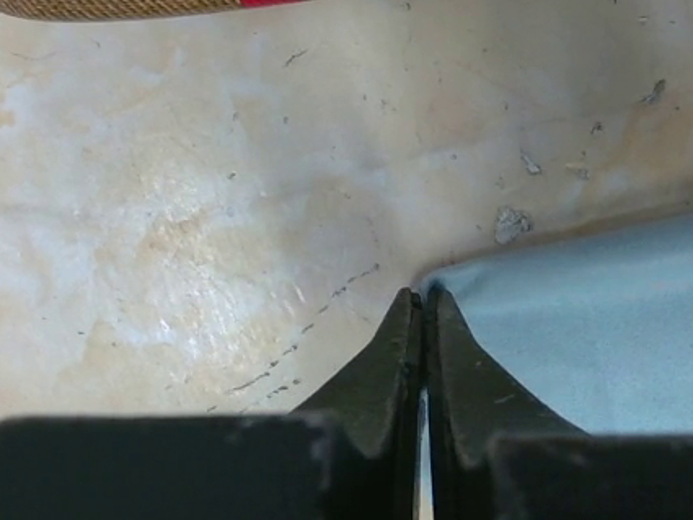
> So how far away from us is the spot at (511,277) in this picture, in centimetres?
approx. 14.6cm
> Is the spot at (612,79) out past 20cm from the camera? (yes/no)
no
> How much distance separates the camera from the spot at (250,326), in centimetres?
approx. 16.1cm
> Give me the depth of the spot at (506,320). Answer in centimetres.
approx. 15.0cm
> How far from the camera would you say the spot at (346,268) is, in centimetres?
approx. 15.3cm
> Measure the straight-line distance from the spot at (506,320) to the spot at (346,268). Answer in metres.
approx. 0.040m
